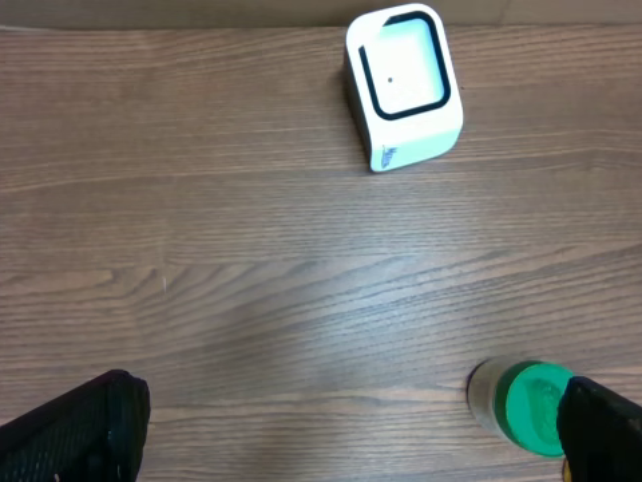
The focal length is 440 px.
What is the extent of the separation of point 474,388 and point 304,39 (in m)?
0.387

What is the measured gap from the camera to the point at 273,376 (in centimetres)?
38.9

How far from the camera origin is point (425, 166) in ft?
1.421

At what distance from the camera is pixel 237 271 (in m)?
0.410

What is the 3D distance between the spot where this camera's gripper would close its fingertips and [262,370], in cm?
31.1

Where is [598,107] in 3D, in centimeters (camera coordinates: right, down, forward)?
(30.1, -14.5, 45.0)

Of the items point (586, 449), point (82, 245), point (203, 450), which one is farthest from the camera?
point (82, 245)

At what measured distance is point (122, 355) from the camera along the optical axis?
393 millimetres

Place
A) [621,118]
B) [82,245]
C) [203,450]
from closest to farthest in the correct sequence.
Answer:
1. [203,450]
2. [82,245]
3. [621,118]

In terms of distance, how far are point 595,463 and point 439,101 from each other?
1.130ft

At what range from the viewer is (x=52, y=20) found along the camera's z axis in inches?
18.46

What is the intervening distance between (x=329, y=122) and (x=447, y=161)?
0.413 ft

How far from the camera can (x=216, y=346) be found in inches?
15.53

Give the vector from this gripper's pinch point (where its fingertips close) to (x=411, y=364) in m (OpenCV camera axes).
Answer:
(0.077, 0.079, 0.296)

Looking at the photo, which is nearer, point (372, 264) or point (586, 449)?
point (586, 449)

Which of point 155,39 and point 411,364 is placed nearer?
point 411,364

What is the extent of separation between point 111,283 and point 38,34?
277 millimetres

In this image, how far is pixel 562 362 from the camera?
39.1cm

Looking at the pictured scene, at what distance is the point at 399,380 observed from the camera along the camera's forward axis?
0.388 metres

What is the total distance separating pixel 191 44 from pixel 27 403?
14.60 inches

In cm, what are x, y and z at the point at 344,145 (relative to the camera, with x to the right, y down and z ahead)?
(2.4, -9.6, 43.8)

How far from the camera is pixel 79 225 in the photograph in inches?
16.48

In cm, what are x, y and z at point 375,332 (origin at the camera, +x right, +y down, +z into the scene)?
(5.0, 8.4, 39.7)

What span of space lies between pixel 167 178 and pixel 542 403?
0.377m

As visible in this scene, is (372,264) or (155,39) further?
(155,39)

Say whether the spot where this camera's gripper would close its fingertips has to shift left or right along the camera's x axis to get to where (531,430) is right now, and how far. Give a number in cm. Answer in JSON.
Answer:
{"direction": "right", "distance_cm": 14.5}

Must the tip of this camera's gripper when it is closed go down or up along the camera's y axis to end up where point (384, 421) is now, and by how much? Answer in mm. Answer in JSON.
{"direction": "down", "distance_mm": 125}
